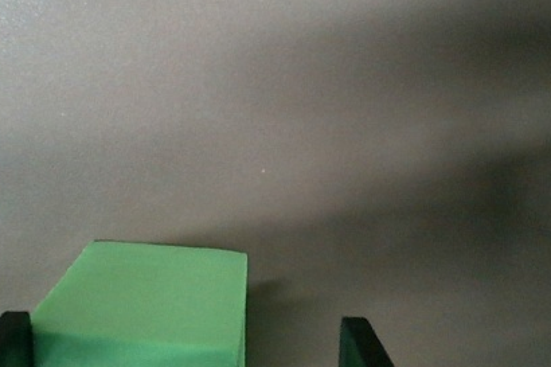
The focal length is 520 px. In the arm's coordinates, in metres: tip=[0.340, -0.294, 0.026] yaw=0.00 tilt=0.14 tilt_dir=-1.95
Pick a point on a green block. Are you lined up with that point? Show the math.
Green block: at (141, 356)
Going straight down, the gripper lands at: (187, 342)
Gap right in the picture: about -0.009 m
Gap up in the picture: about 0.013 m (measured in the arm's xy plane; from this camera angle, the point appears below the landing spot)
Picture right, in the arm's axes = (cos(yaw), sin(yaw)) = (cos(0.00), sin(0.00)) = (1.000, 0.000)
Picture up, in the arm's axes = (-sin(yaw), cos(yaw)) = (0.000, 1.000)
Move = gap right * picture right + gap up * picture up = -0.009 * (1.000, 0.000) + 0.013 * (0.000, 1.000) = (-0.009, 0.013) m
Goal = tip + move = (0.340, -0.294) + (-0.009, 0.013) = (0.331, -0.281) m
Distance to move = sqrt((-0.009)^2 + 0.013^2) = 0.016 m
Lined up (within 0.02 m)? 0.016 < 0.02, so yes
